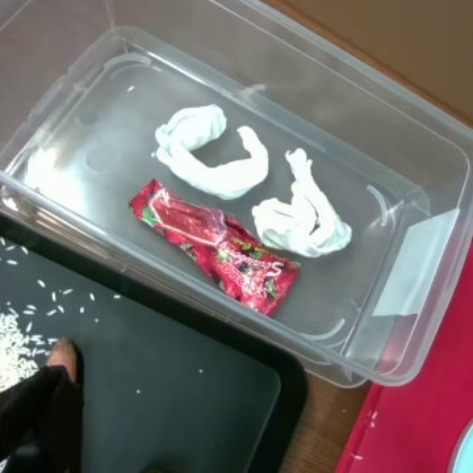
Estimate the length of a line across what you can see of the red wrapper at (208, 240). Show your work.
Physical span: about 13.4 cm
Edges: (139, 192), (284, 294)
Span in the image = sqrt((284 - 139)^2 + (294 - 192)^2) = 177 px
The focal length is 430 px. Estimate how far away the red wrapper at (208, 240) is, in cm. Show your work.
Distance = focal length * physical span / span in the image = 430 * 13.4 / 177 = 32.6 cm
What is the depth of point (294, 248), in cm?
33.4
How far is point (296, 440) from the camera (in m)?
0.312
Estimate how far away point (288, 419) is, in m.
0.299
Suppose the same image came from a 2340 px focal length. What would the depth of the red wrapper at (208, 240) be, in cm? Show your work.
Distance = focal length * physical span / span in the image = 2340 * 13.4 / 177 = 177.2 cm
